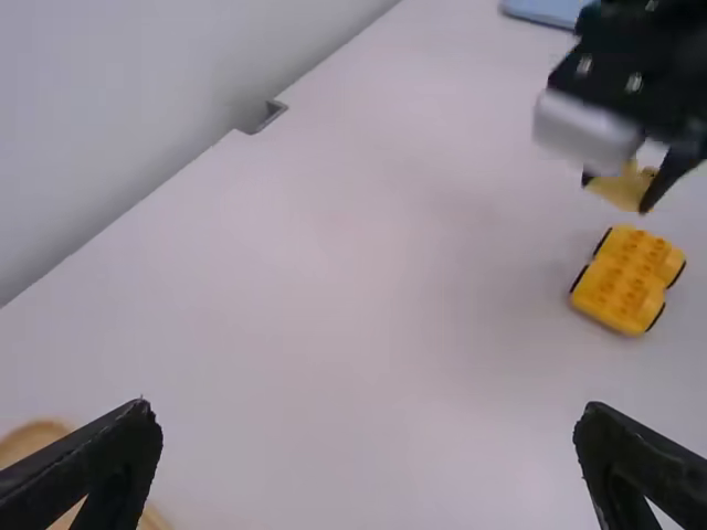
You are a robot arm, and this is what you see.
Advance the TCP 7.4 cm along its approach direction: would it remain short of the yellow block at [625, 186]? Write 1 for yes and 0 for no.
1
Aligning with the yellow block at [625, 186]. Lateral correction? Vertical correction? Tell me briefly.
15.9 cm right and 0.4 cm up, roughly.
